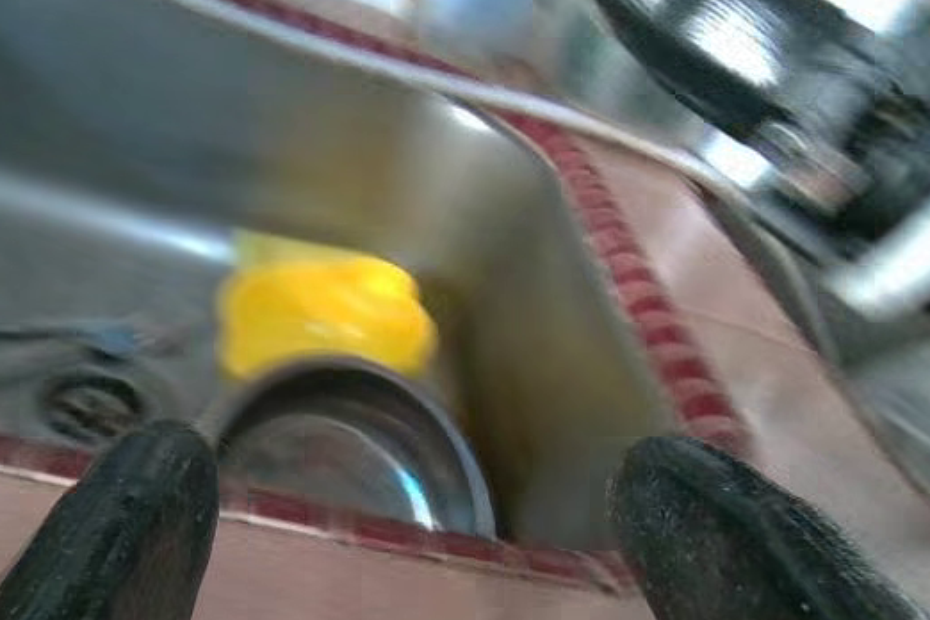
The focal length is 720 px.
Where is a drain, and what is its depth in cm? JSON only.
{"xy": [89, 408], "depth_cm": 35.3}
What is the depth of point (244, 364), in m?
0.34
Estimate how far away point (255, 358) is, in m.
0.34
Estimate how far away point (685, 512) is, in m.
0.09
